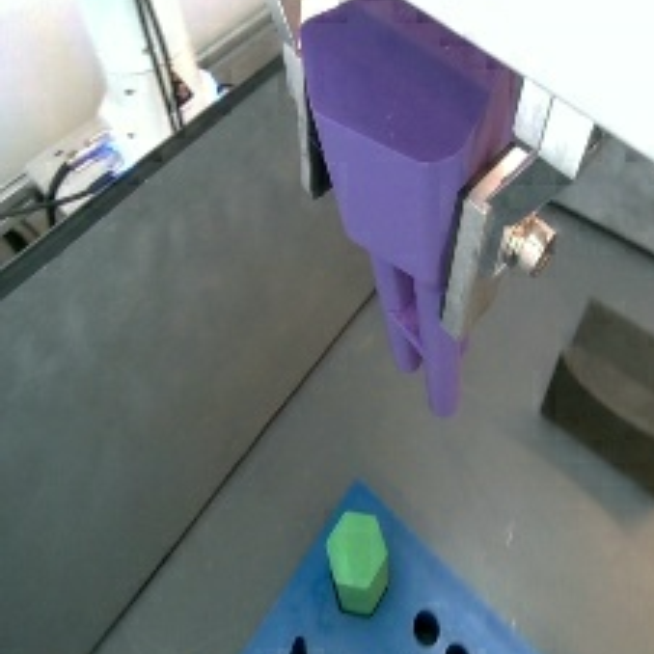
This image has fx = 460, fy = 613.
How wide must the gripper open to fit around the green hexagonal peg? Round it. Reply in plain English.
The green hexagonal peg is roughly 4 cm across.

